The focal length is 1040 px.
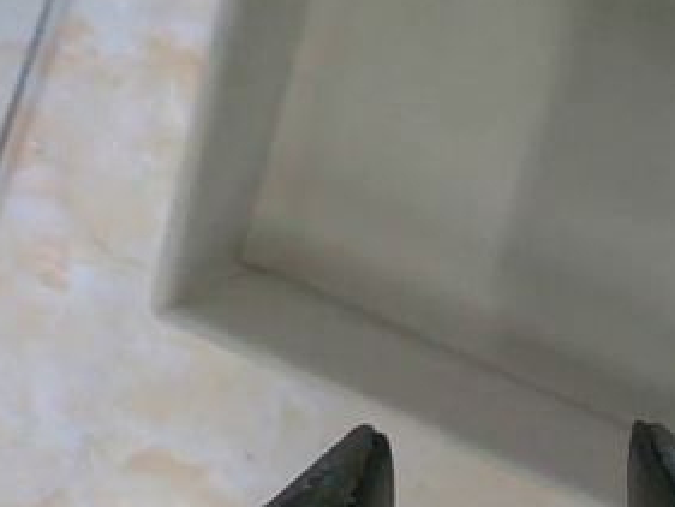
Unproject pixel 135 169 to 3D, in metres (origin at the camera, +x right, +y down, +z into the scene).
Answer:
(-0.039, -0.016, 0.219)

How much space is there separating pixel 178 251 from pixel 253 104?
0.097ft

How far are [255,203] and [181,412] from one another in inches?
2.16

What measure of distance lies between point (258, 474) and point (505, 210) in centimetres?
8.6

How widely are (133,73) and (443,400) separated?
0.087 m

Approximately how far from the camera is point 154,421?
0.781 feet

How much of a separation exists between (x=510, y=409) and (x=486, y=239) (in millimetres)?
36

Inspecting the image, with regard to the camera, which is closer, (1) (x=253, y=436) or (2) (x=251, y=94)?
(2) (x=251, y=94)

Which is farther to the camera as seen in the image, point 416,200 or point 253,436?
point 253,436

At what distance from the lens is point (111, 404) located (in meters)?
0.241

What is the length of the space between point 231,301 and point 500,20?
7.4cm

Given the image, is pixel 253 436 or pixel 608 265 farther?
pixel 253 436

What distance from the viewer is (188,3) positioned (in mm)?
203

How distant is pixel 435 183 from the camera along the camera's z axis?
0.191m

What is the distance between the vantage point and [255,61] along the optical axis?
0.191 meters

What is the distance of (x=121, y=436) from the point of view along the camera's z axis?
0.798 feet

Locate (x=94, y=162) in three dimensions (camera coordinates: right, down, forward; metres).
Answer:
(-0.047, -0.018, 0.222)

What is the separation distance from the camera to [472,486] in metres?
0.213

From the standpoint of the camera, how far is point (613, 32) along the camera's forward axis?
0.561ft

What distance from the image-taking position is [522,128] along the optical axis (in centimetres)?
18.2

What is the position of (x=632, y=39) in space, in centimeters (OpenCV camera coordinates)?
(5.0, -3.6, 17.0)
